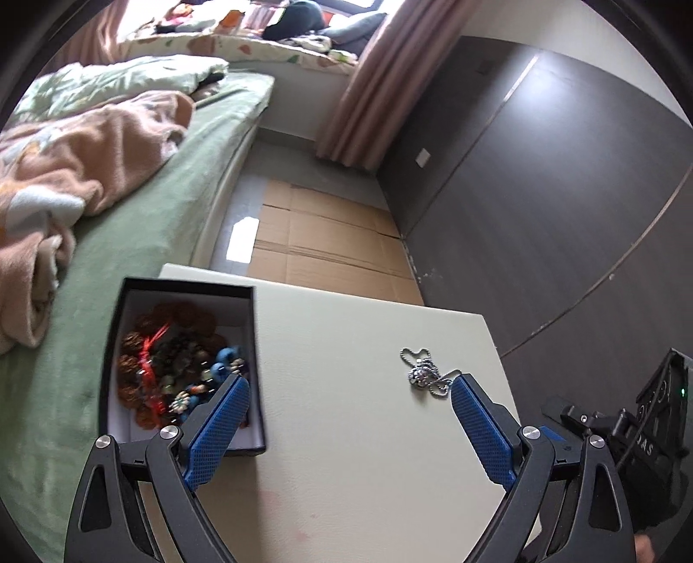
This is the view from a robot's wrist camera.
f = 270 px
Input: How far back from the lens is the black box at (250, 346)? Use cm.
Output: 16.7 centimeters
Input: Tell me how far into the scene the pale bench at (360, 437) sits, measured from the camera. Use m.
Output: 0.210 meters
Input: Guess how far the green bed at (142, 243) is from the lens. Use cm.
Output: 22.3 centimeters
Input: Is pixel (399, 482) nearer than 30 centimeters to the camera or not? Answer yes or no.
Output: Yes
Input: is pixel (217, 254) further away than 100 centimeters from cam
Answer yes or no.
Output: No
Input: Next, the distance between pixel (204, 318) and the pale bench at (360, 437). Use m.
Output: 0.162 meters
